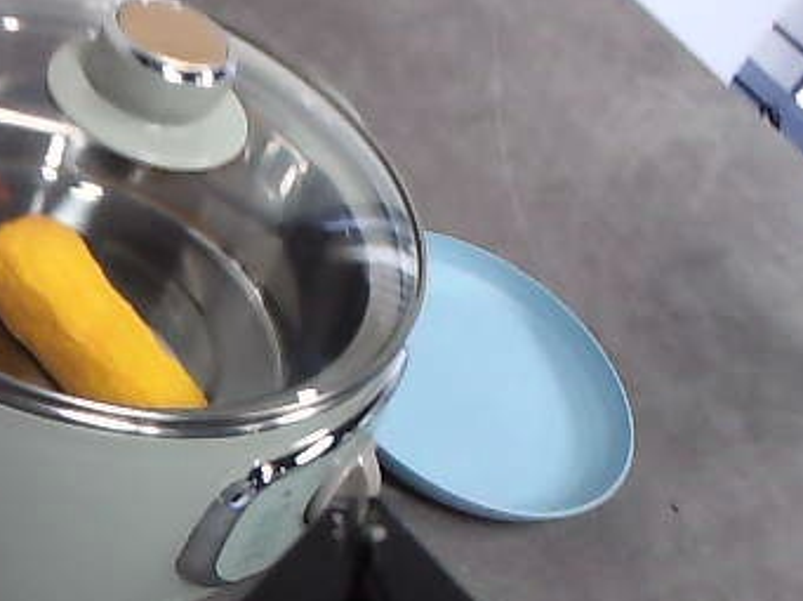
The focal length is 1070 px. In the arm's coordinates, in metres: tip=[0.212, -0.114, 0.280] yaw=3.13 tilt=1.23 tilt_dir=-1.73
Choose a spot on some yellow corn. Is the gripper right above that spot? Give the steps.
Yellow corn: at (48, 291)
Going straight down, the gripper lands: below the picture
Gap right in the picture ~ -0.049 m
Gap up in the picture ~ 0.224 m
Picture right, in the arm's axes = (cos(yaw), sin(yaw)) = (cos(3.13), sin(3.13)) = (-1.000, 0.012)
Picture up, in the arm's axes = (-sin(yaw), cos(yaw)) = (-0.012, -1.000)
Move = gap right * picture right + gap up * picture up = -0.049 * (-1.000, 0.012) + 0.224 * (-0.012, -1.000) = (0.046, -0.225) m
Goal = tip + move = (0.212, -0.114) + (0.046, -0.225) = (0.258, -0.339) m
Distance to move = sqrt(0.046**2 + (-0.225)**2) = 0.230 m
Lined up (within 0.02 m)? 0.230 >= 0.02, so no
